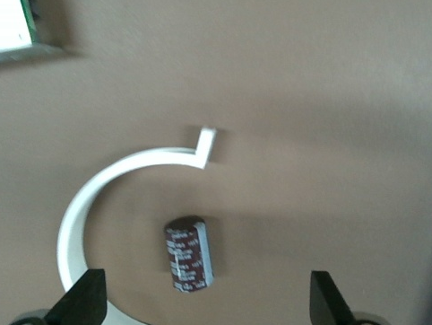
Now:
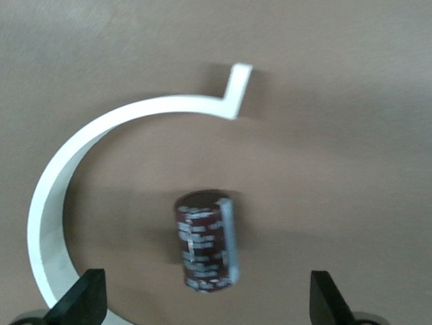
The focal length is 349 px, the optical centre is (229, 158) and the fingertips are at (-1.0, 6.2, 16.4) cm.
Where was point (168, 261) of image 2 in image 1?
[161, 269]
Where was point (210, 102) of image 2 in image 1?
[185, 156]
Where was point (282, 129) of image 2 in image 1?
[243, 171]
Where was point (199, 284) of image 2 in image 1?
[182, 286]
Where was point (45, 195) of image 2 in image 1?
[71, 222]
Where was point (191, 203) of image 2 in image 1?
[175, 226]
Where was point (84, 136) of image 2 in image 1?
[97, 181]
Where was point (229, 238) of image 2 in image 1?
[204, 251]
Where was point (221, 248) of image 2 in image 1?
[198, 259]
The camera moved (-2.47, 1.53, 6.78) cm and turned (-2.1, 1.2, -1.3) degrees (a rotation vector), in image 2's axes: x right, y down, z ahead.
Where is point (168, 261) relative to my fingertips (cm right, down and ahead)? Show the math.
In image 1: (161, 269)
Lens distortion: small, but the parallax is too slight for a reliable depth
Estimated depth ≈ 20.8 cm
Right of the camera = (x - centre x) · depth / focal length = (168 - 229) · 20.8 / 349 = -3.6 cm
Down from the camera = (y - centre y) · depth / focal length = (261 - 158) · 20.8 / 349 = 6.1 cm
Offset = (right, down, depth) - fingertips = (-3.6, 6.1, 20.8) - (-1.0, 6.2, 16.4) = (-2.6, -0.1, 4.4) cm
Between the fingers? no
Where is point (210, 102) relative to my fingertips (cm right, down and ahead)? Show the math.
In image 1: (185, 156)
Lens distortion: small
Without the rotation = (185, 156) rotated by (2.1, -1.2, 1.3) degrees = (178, 142)
Disparity in y = 142 - 102 = 40 px
Pixels from centre = 142 - 158 = -16 px
Depth = (focal length · move down - pixels from centre · move ahead) / disparity = (349 · 1.53 - (-16) · 6.78) / 40 = (533.97 - (-108.48)) / 40 = 642.45 / 40 = 16.1 cm
Right of the camera = (x - centre x) · depth / focal length = (210 - 229) · 16.1 / 349 = -0.9 cm
Down from the camera = (y - centre y) · depth / focal length = (102 - 158) · 16.1 / 349 = -2.6 cm
Offset = (right, down, depth) - fingertips = (-0.9, -2.6, 16.1) - (-1.0, 6.2, 16.4) = (0.1, -8.8, -0.3) cm
Between the fingers? no
